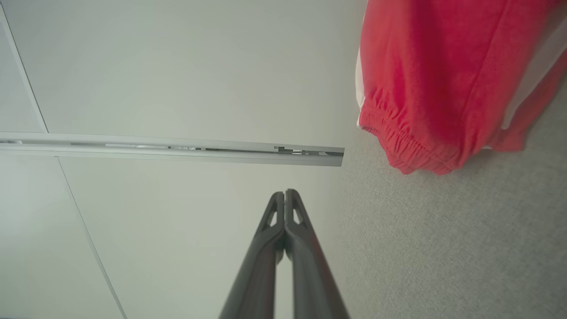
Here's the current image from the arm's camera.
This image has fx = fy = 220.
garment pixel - (425, 83)
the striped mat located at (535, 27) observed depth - Not in this picture
